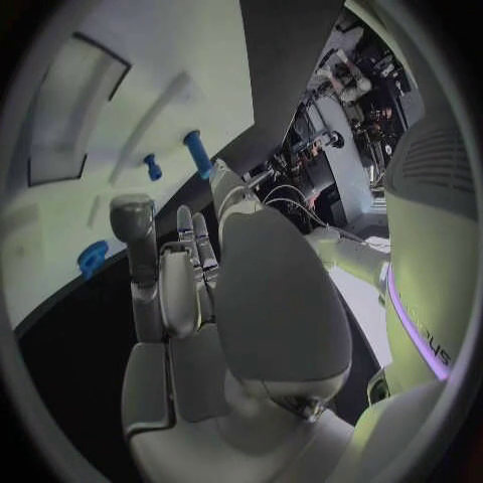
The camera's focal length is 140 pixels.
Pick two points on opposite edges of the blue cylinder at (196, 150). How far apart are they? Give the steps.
Actual size ≈ 4.8 cm
Opposite edges: (189, 133), (207, 178)
Size in the image = √((207 − 189)² + (178 − 133)²) = 48 px
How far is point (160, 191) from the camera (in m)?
0.199
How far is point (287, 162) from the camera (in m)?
0.551
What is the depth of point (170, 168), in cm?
16.3
